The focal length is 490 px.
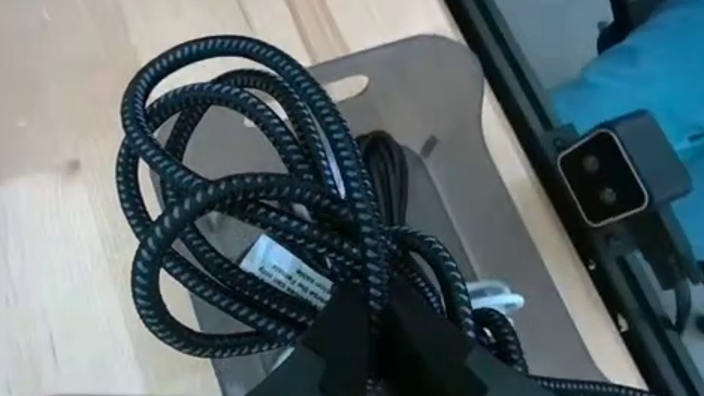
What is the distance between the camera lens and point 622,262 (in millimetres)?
272

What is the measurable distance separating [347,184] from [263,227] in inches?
0.83

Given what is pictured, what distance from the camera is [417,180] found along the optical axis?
279 mm

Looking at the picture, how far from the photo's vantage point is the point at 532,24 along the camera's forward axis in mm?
1169

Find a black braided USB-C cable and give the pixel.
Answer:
(244, 187)

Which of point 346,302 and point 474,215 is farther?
point 474,215

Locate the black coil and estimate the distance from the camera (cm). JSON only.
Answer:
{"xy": [369, 232], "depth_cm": 9.9}

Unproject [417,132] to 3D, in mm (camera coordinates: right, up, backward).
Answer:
(38, 38, -288)

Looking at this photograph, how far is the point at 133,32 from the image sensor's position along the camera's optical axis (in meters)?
0.291

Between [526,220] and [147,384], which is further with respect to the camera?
[526,220]

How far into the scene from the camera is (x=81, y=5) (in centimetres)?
29.3

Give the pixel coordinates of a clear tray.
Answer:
(446, 82)

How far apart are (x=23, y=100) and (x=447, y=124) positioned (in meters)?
0.246

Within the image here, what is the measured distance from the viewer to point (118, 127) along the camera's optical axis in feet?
0.888

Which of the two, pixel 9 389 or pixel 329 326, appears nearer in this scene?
pixel 329 326

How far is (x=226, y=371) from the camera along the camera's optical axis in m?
0.236

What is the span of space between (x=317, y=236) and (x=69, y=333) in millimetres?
195

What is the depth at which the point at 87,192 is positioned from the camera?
0.257 meters

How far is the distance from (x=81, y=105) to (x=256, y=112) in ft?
0.681

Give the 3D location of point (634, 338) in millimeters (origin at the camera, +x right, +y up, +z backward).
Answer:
(153, -76, -264)

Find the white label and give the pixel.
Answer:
[281,269]
